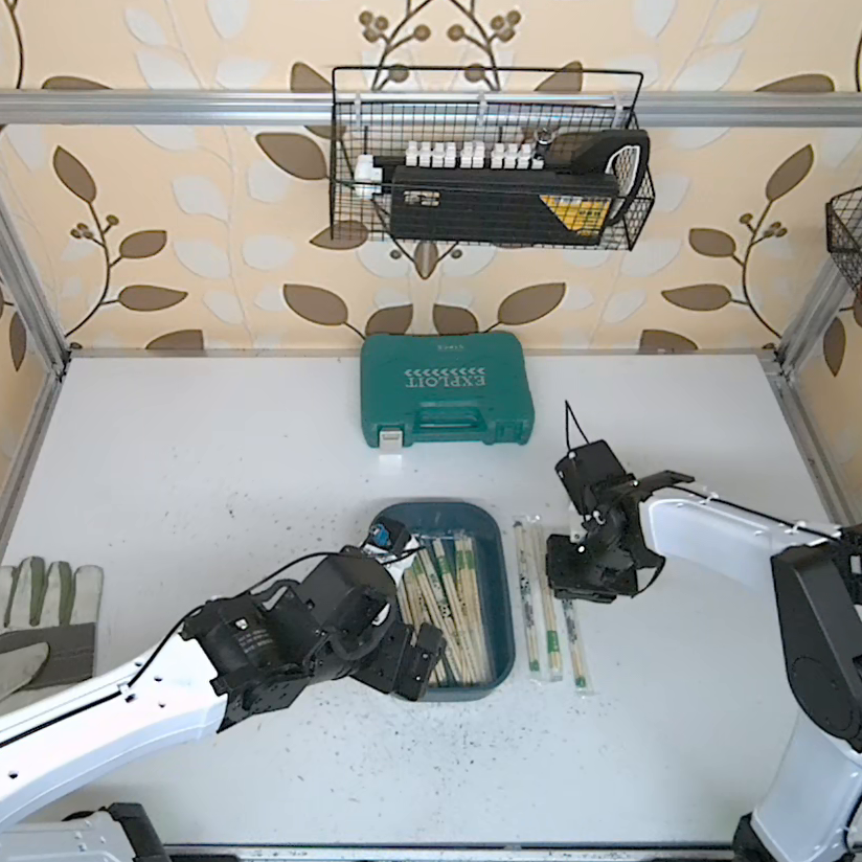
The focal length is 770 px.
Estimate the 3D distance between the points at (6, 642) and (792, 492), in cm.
105.6
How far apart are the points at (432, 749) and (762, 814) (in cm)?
33.1
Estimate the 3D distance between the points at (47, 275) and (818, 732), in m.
1.103
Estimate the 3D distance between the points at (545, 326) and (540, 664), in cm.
54.3
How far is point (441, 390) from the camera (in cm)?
111.9
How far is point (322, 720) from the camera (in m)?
0.874
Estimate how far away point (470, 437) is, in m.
1.102
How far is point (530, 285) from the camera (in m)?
1.163
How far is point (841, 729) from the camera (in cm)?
50.7
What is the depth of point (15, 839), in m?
0.542
